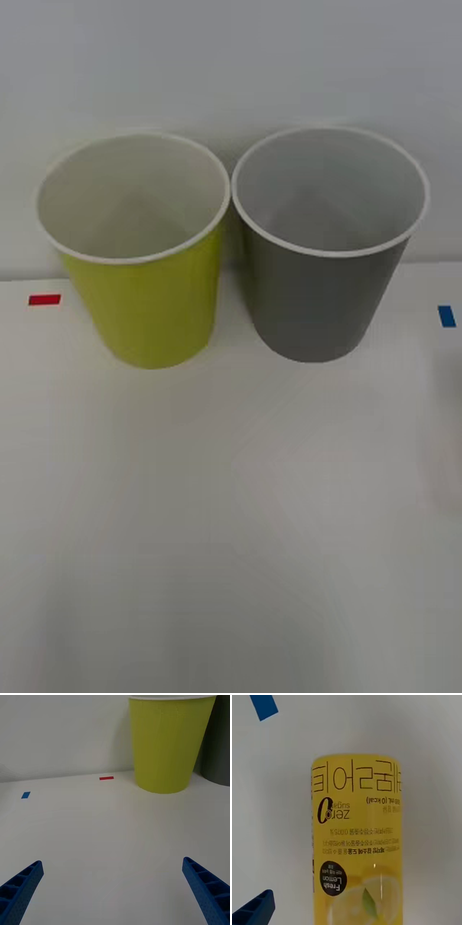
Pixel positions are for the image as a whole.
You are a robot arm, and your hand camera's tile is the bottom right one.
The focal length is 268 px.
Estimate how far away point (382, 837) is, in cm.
16.5
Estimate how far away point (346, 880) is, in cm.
16.1
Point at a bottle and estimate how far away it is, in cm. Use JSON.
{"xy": [356, 885], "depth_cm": 16.1}
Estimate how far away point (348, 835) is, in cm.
16.1
